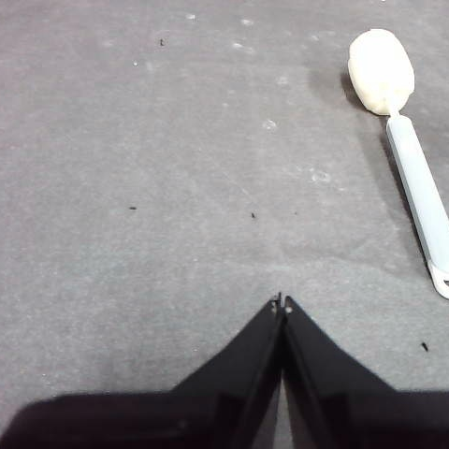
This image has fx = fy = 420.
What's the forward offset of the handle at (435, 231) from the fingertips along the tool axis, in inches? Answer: To be level with the handle at (435, 231), the gripper must still advance 5.1 inches.
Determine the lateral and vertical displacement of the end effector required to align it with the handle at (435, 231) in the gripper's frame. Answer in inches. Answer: To line the gripper up with the handle at (435, 231) in its own frame, it should move 3.7 inches to the right and 0.9 inches down.
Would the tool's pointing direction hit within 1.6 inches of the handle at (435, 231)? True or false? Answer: false
